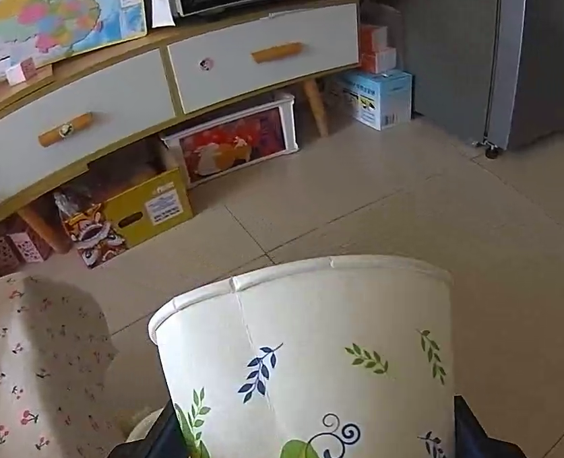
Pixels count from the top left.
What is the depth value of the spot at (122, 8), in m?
0.826 m
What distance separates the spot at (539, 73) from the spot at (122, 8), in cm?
99.7 cm
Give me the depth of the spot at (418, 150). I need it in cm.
104.8 cm
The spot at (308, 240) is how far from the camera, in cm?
82.7 cm
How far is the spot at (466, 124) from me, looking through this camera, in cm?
102.2 cm
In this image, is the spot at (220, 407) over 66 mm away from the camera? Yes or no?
yes
